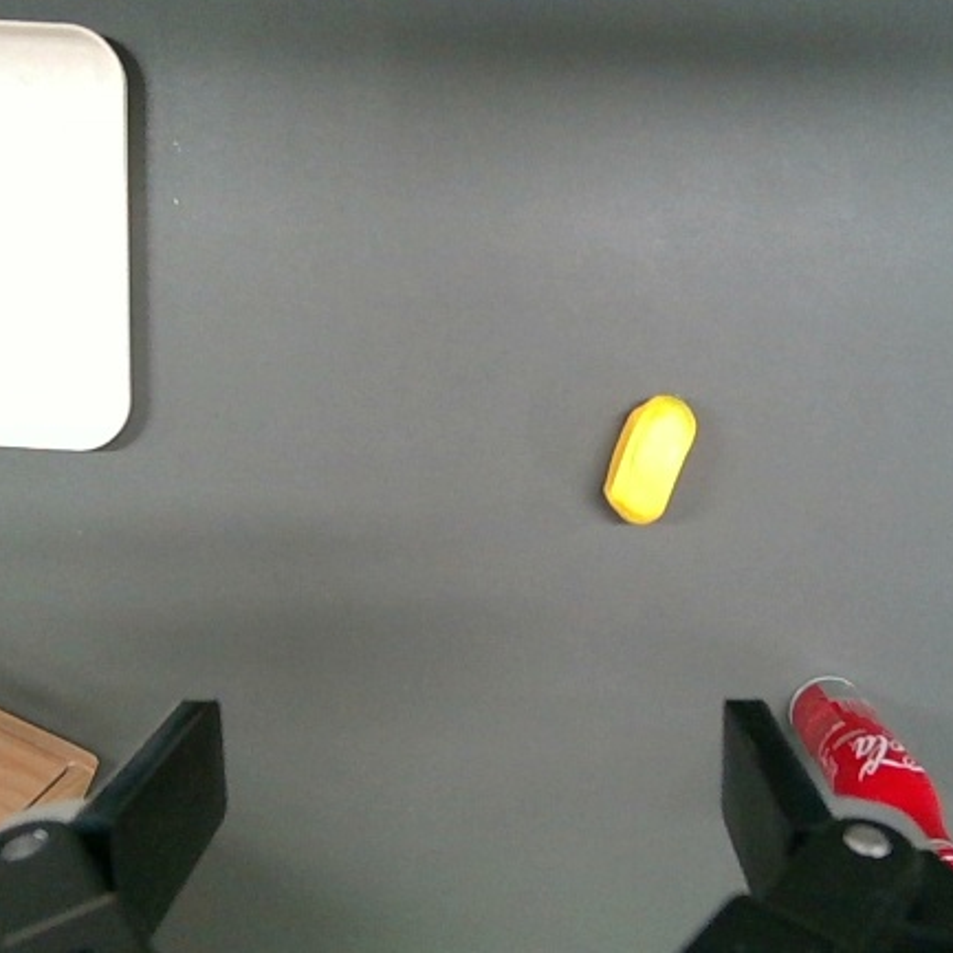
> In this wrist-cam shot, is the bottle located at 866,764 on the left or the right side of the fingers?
right
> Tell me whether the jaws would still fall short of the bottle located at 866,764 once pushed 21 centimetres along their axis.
yes
